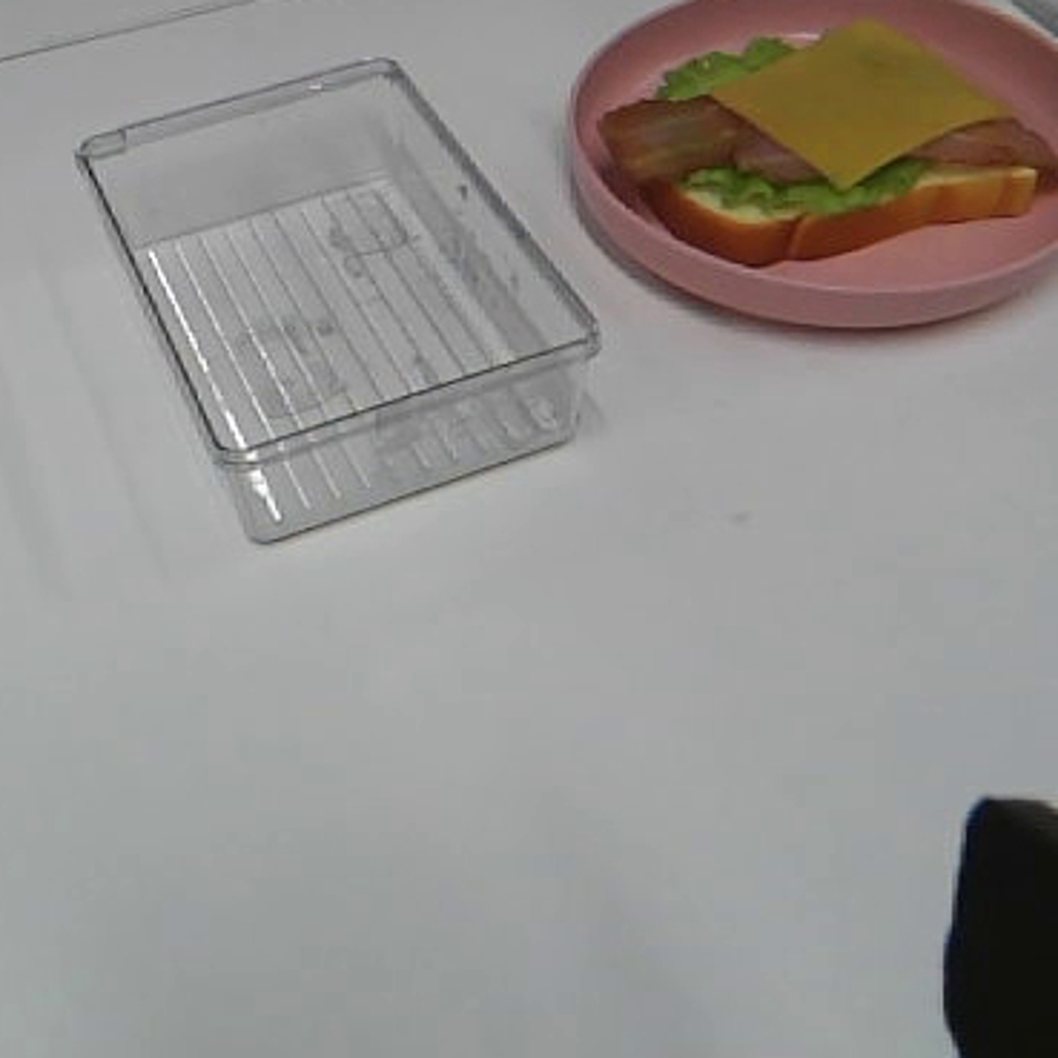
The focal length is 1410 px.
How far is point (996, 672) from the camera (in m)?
0.424
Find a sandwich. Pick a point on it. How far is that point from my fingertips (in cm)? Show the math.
Where the fingertips would meet: at (387, 911), depth ≈ 12.1 cm
Sandwich: at (778, 150), depth ≈ 54.4 cm
Ahead = object depth - fingertip depth = 54.4 - 12.1 = 42.3 cm
Right of the fingertips ≈ 14.9 cm
Down from the fingertips ≈ -18.1 cm
Distance = √(ahead² + right² + down²) = √(42.3² + 14.9² + (-18.1)²) = 48.4 cm
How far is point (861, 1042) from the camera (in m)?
0.354
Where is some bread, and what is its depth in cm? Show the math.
Position in the image: (950, 193)
Edges: (665, 226), (1026, 204)
Span in the image = √((1026 - 665)² + (226 - 204)²) = 362 px
Actual span ≈ 13.9 cm
Depth = focal length · actual span / span in the image = 1410 · 13.9 / 362 = 54.1 cm
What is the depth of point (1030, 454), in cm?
48.1
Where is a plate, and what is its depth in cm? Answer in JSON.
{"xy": [944, 270], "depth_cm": 53.8}
